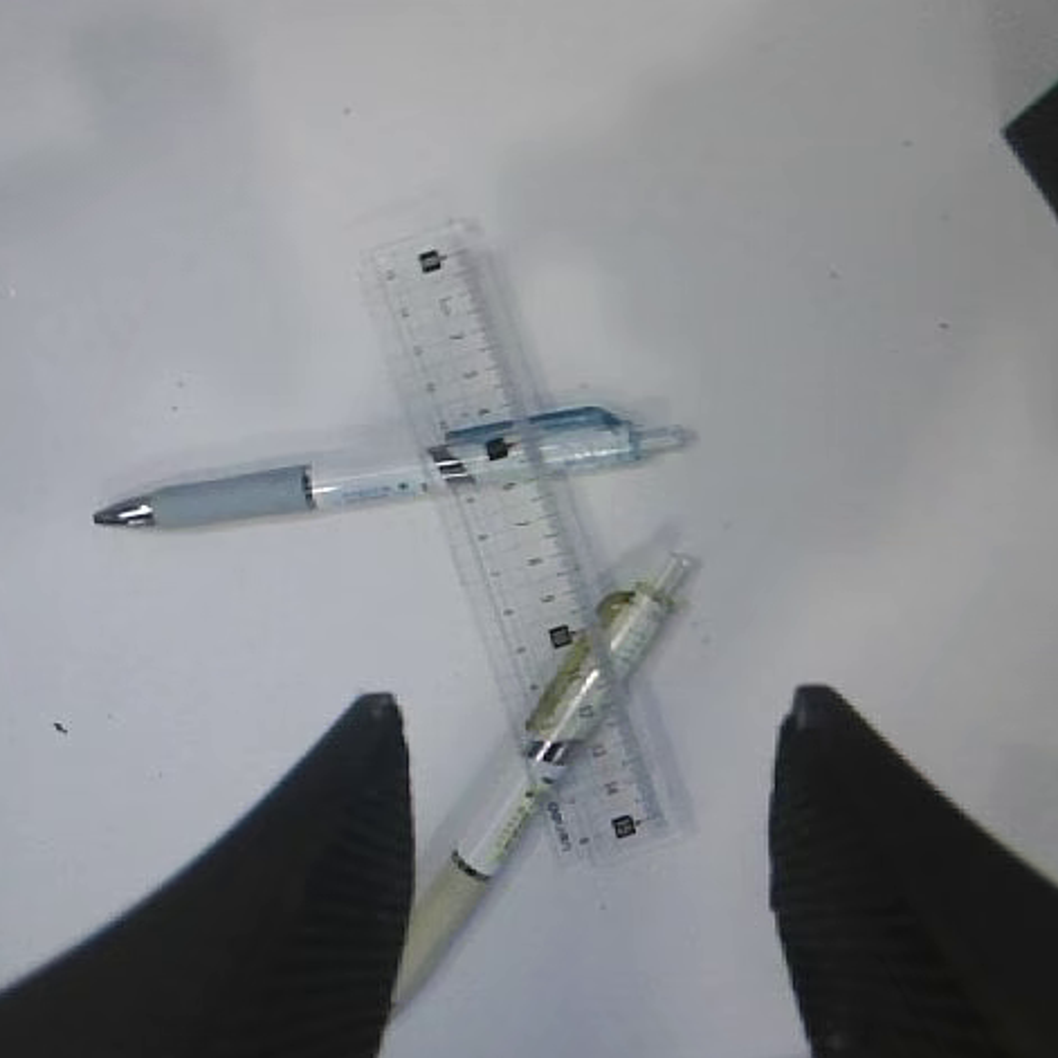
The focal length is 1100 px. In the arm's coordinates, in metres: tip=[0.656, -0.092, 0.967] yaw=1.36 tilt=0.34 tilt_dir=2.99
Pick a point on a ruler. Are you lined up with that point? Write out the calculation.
Ruler: at (515, 522)
Where the gripper would land: (585, 528)
Error right in the picture: about -0.019 m
Error up in the picture: about 0.001 m
Picture right, in the arm's axes = (cos(yaw), sin(yaw)) = (cos(1.36), sin(1.36)) = (0.209, 0.978)
Picture up, in the arm's axes = (-sin(yaw), cos(yaw)) = (-0.978, 0.209)
Move = error right * picture right + error up * picture up = -0.019 * (0.209, 0.978) + 0.001 * (-0.978, 0.209) = (-0.005, -0.018) m
Goal = tip + move = (0.656, -0.092) + (-0.005, -0.018) = (0.651, -0.110) m
Distance to move = sqrt((-0.005)^2 + (-0.018)^2) = 0.019 m
Lined up (within 0.02 m)? 0.019 < 0.02, so yes
